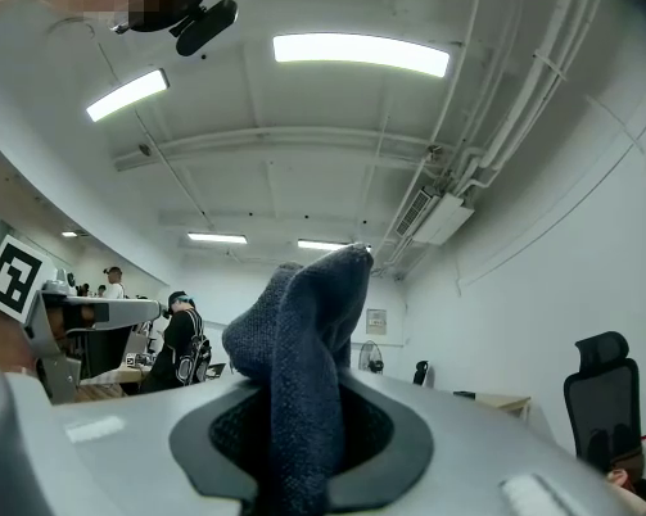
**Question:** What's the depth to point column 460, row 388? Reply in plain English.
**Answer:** The depth is 204 centimetres.

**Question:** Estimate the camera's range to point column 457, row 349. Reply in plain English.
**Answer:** I'd say 234 centimetres.

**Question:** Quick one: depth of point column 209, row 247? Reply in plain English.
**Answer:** The camera is 419 centimetres from point column 209, row 247.

